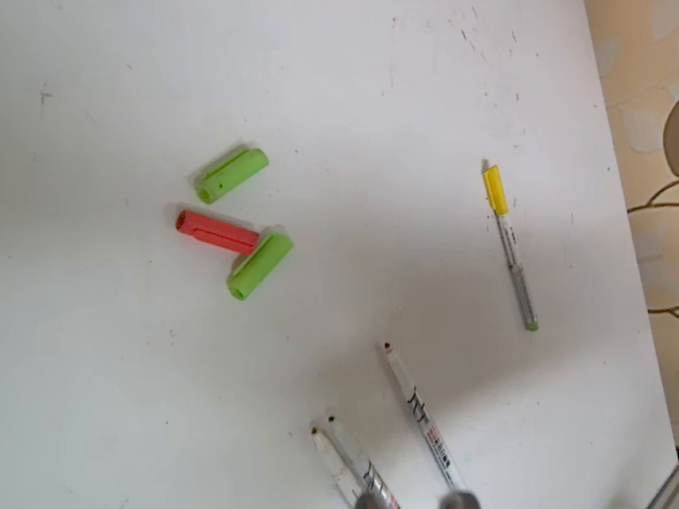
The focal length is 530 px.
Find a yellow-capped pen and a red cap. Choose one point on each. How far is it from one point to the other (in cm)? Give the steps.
Yellow-capped pen: pixel (491, 170), depth ≈ 45.7 cm
Red cap: pixel (209, 230), depth ≈ 26.3 cm
Offset across the image ≈ 17.2 cm
Depth offset = 45.7 − 26.3 = 19.4 cm
Straight-line distance = √(offset across the image² + depth offset²) = √(17.2² + 19.4²) = 25.9 cm
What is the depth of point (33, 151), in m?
0.22
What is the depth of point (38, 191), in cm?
21.9
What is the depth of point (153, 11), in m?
0.27
